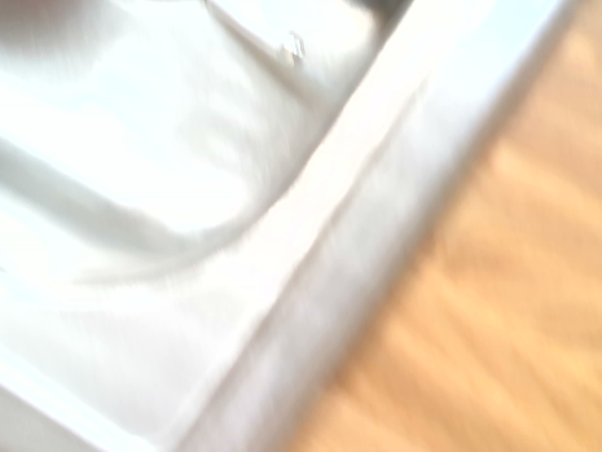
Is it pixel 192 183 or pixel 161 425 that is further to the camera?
pixel 192 183

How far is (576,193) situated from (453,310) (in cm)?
5.2

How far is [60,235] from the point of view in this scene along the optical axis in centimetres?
47.5

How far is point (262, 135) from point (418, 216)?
0.787 ft

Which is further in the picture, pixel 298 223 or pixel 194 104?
pixel 194 104

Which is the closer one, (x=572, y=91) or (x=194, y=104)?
(x=572, y=91)

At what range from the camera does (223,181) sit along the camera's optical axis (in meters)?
0.47

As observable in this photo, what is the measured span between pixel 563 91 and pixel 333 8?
25.2 centimetres

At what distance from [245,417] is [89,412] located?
5.9cm

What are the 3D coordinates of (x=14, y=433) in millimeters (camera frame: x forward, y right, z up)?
(264, -93, -68)

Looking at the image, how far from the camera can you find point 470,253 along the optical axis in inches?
9.51

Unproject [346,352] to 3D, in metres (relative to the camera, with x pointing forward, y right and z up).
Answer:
(0.244, 0.014, -0.039)

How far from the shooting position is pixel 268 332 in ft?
0.80

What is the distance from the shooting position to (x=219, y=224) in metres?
0.47

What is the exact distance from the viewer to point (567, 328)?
23.7 cm

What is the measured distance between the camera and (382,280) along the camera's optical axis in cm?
24.3

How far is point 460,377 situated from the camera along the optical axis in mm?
241

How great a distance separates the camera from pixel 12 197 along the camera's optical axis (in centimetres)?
48.1

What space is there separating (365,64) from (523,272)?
0.826ft

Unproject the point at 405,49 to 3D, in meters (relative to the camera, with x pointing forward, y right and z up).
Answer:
(0.251, 0.034, 0.057)

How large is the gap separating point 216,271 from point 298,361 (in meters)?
0.04
